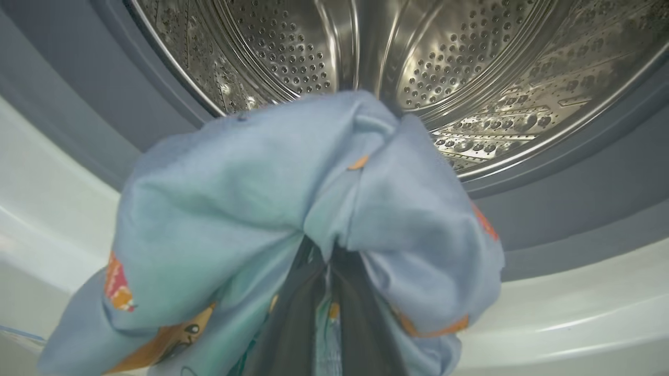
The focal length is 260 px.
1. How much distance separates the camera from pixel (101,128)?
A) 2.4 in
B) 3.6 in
B
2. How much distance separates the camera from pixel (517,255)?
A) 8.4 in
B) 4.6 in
B
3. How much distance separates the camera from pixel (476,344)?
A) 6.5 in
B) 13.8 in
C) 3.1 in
A
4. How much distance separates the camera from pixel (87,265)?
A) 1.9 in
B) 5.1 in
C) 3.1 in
B
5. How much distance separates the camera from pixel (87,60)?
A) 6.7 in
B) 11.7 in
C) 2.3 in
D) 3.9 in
D
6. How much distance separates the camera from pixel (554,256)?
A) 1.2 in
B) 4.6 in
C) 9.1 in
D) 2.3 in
B
